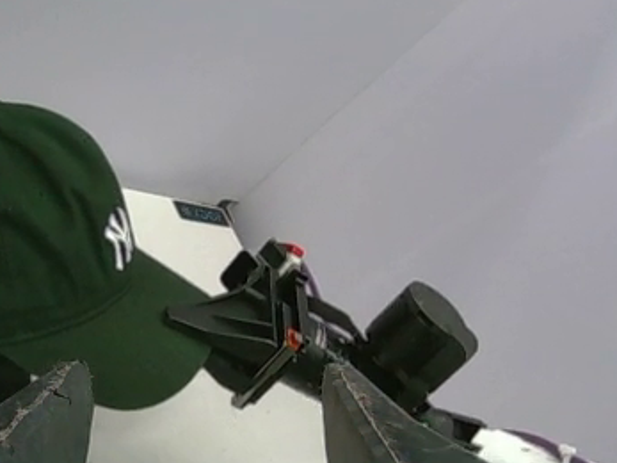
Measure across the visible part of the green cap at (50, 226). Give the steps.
Real span ≈ 15.8 cm
Edges: (9, 358), (81, 129)
Span in pixels = √((81 - 9)² + (358 - 129)²) = 240 px
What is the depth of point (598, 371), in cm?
78.7
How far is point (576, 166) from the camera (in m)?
0.802
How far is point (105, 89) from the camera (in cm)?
78.8
